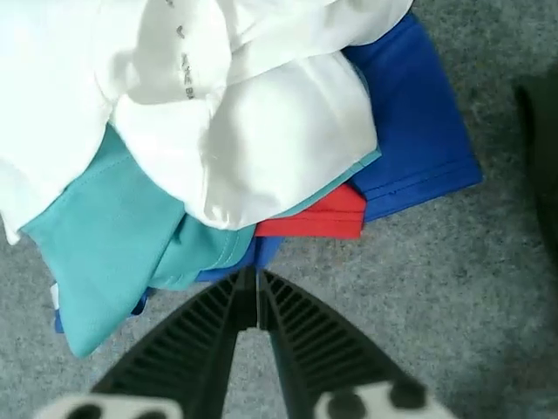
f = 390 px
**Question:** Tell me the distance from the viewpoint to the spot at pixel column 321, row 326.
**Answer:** ~0.099 m

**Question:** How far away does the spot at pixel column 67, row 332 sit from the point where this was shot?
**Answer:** ~0.214 m

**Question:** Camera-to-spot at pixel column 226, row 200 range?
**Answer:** ~0.186 m

